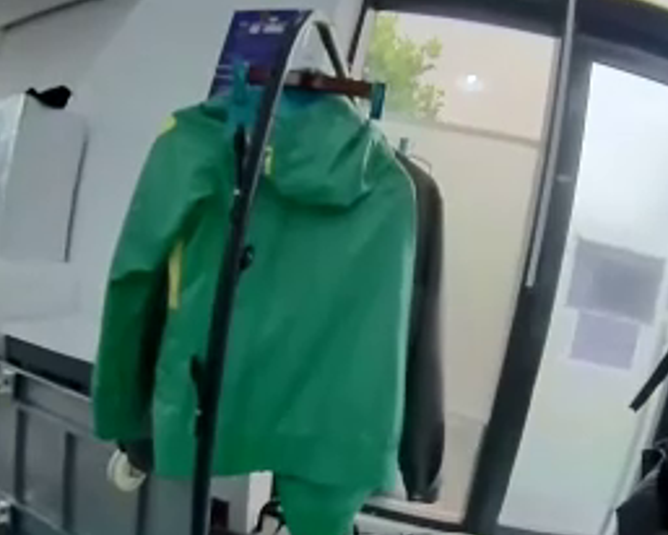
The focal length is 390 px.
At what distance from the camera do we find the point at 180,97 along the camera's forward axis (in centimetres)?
165.5

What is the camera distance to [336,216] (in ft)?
2.076

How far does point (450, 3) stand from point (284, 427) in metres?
2.001

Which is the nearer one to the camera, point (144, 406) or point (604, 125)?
point (144, 406)

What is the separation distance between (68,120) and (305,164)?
5.501ft

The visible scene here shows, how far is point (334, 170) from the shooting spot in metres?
0.602

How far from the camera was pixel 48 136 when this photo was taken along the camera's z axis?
1.596 meters

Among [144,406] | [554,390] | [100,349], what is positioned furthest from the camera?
[554,390]

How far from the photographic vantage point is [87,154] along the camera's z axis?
1.786m

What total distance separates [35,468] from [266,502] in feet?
3.155

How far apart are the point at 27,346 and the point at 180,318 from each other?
1152 mm

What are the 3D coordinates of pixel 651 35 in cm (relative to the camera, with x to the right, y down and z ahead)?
(143.1, -119.4, 143.1)

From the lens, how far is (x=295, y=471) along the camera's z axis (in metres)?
0.597

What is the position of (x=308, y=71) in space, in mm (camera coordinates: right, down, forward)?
(-47, -322, 635)

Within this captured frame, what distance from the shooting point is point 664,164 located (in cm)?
143.0

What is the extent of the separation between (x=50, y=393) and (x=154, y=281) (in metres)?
0.994

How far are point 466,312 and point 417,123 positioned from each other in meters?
0.881

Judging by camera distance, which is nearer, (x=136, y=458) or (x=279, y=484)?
(x=279, y=484)

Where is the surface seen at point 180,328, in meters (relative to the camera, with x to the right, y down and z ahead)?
(-0.244, 0.091, 0.606)

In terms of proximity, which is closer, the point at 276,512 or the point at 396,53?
the point at 276,512

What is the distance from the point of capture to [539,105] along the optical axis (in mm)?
1608

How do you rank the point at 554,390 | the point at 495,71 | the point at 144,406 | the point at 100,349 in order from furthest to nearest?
the point at 495,71 → the point at 554,390 → the point at 144,406 → the point at 100,349

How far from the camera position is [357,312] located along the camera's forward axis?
0.619 m
